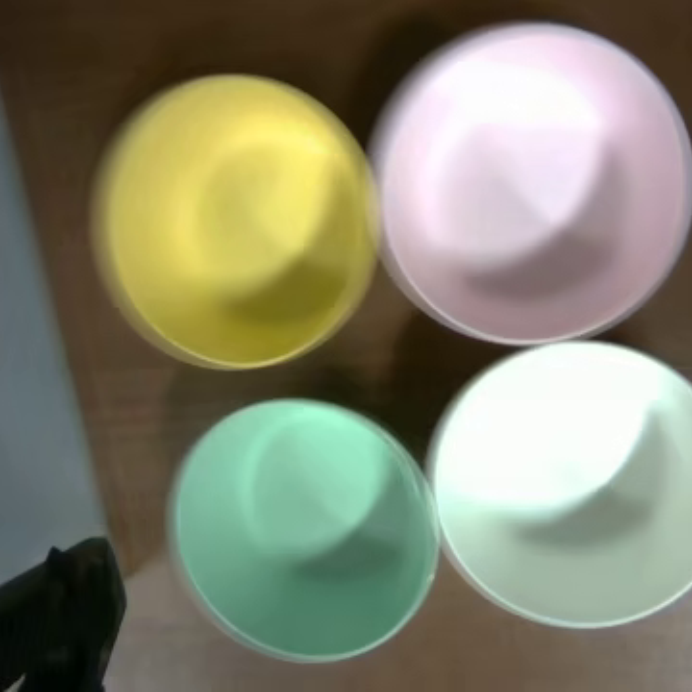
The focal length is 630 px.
**Q: fingertip offset to the pink cup located at [531, 150] in gripper frame?**
Approximately 5.1 cm to the right, 3.2 cm up and 23.5 cm forward.

**How far does the teal cup located at [304, 535] sit to either side of the jaws?**
Should be 6.3 cm to the left.

**How far in front of the end effector tip, along its axis, is the teal cup located at [304, 535]?**
About 18.5 cm along the axis.

